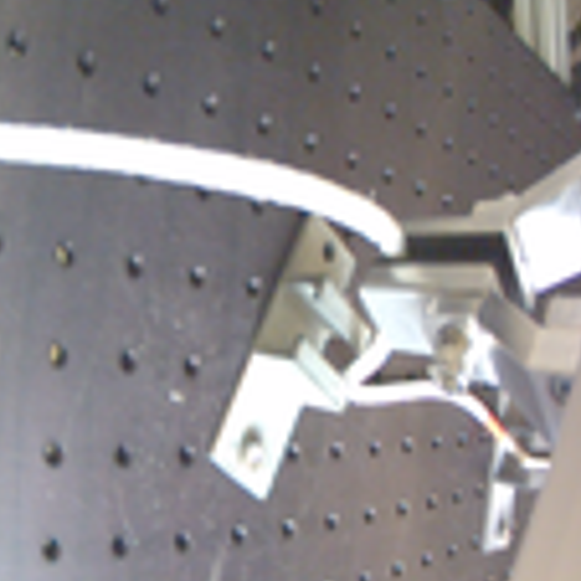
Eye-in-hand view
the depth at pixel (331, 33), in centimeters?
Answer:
23.2
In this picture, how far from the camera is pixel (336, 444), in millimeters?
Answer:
232
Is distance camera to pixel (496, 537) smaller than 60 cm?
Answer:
Yes.
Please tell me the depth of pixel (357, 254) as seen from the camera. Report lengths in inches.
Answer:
9.5
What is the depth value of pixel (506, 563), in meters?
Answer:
0.328
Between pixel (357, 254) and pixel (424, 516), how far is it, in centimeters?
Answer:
11.3
